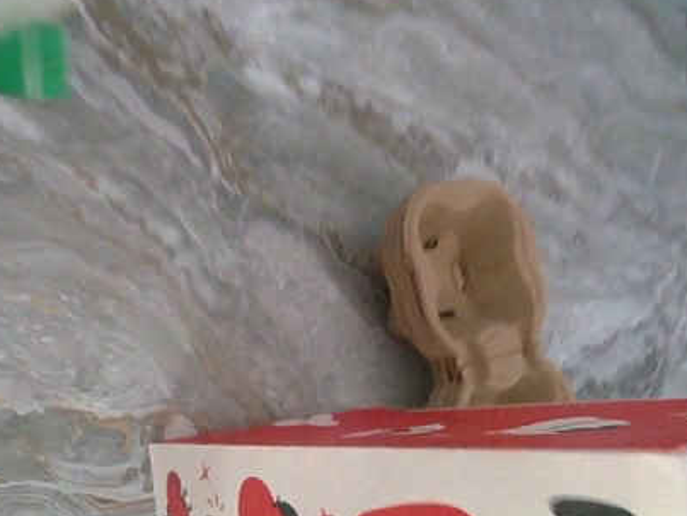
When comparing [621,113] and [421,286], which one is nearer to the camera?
[421,286]

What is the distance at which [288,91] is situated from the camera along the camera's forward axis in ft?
1.414

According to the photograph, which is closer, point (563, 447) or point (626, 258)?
point (563, 447)

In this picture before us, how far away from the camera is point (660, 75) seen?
70.6cm

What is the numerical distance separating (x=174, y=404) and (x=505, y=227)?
0.757ft

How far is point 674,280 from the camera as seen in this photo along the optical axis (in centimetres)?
63.7

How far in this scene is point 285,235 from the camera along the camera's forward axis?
15.88 inches

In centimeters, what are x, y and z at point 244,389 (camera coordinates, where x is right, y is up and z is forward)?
(-5.5, -7.3, 36.4)

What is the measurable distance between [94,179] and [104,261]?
44 millimetres

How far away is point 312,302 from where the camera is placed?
40.4 centimetres

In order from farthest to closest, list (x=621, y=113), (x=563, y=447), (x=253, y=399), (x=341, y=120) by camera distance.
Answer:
(x=621, y=113) → (x=341, y=120) → (x=253, y=399) → (x=563, y=447)

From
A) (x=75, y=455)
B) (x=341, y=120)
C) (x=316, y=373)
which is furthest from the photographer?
(x=341, y=120)

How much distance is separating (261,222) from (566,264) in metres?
0.276

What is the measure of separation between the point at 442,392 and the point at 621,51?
449mm

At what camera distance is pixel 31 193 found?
324 mm

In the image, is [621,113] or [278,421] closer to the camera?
[278,421]

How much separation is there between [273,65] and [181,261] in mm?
146

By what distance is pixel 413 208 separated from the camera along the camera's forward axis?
383 mm

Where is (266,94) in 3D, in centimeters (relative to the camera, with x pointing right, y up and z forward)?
(-4.8, 10.0, 42.1)

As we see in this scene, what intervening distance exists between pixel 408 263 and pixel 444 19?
0.247 metres

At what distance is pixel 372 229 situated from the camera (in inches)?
17.48

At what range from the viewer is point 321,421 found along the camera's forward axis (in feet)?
1.122

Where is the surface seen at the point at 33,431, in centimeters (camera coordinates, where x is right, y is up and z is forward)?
(-14.5, -8.1, 29.7)
